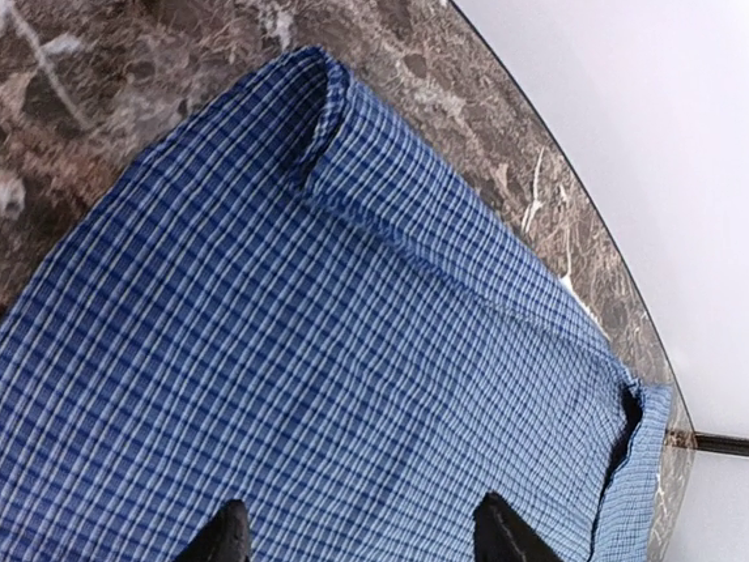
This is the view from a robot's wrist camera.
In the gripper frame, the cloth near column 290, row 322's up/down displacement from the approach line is 3 mm up.
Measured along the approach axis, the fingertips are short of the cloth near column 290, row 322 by 87 mm.
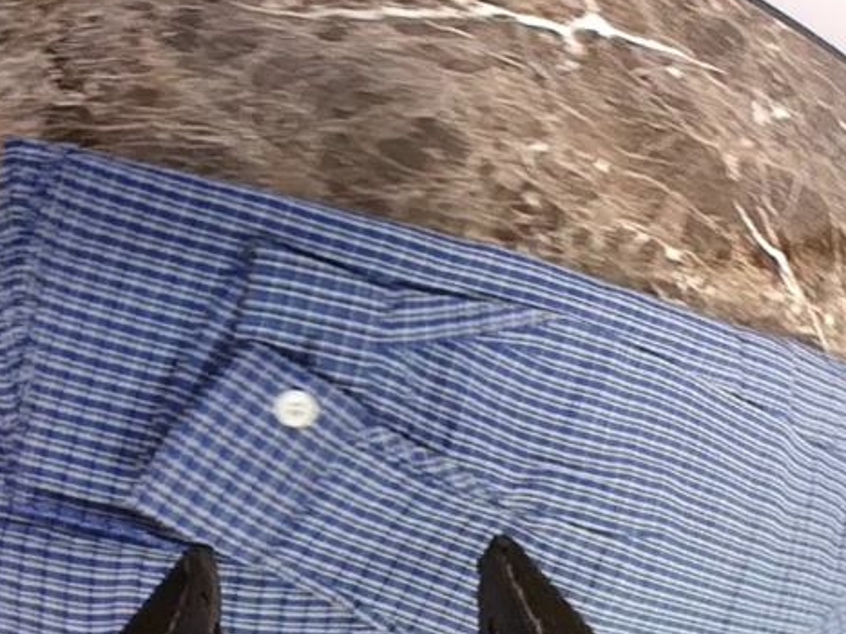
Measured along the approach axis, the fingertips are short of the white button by 109 mm.
